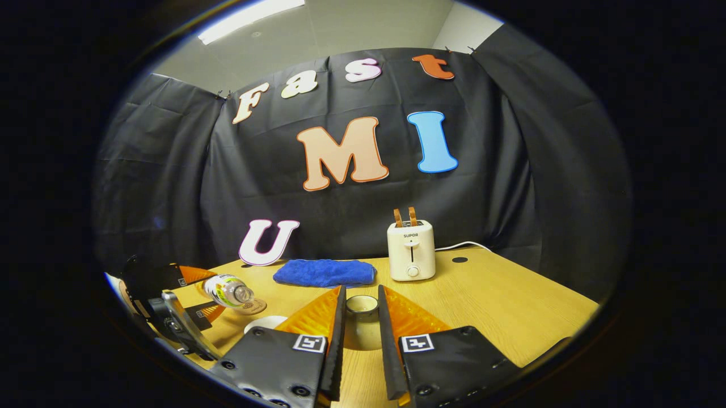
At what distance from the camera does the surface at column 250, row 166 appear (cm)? 86.3 centimetres
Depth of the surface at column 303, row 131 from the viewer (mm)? 793 millimetres
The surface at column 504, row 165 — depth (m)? 0.559 metres
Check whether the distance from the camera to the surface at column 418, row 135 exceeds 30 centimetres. Yes
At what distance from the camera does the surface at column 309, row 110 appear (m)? 0.791 metres
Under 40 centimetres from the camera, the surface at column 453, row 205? No
